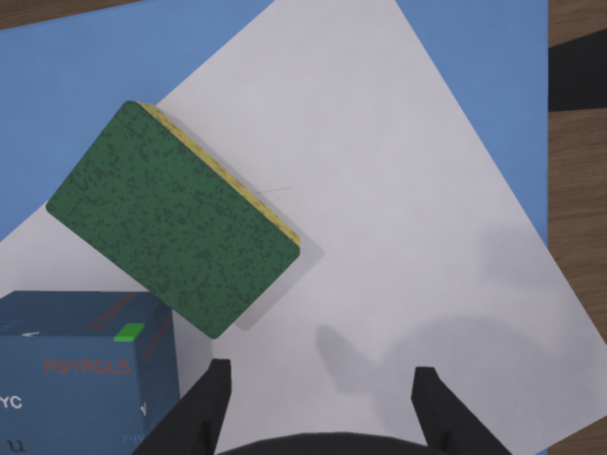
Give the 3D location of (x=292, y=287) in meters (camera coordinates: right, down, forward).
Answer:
(-0.006, 0.033, 0.192)

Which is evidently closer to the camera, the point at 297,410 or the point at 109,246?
the point at 109,246

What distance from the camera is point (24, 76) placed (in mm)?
164

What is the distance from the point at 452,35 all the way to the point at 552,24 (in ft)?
2.902

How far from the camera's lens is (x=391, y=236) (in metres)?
0.185

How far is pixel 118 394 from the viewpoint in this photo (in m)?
0.157

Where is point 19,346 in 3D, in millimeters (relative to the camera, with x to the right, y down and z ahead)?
(-121, 51, 150)

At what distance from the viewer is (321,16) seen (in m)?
0.158

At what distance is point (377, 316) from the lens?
0.648ft

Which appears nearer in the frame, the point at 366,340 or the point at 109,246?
the point at 109,246

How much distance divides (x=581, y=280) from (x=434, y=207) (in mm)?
1052

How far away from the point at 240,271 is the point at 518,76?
0.159 metres

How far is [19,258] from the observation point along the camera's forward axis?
187 millimetres

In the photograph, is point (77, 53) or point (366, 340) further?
point (366, 340)

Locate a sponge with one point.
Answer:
(174, 219)

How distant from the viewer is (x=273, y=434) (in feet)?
0.717

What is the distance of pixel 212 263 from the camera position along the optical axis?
0.162 m

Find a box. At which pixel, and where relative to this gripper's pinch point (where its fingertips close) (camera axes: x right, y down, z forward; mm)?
(83, 371), offset (-102, 10, 30)

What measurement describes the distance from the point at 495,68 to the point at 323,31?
8.2 cm
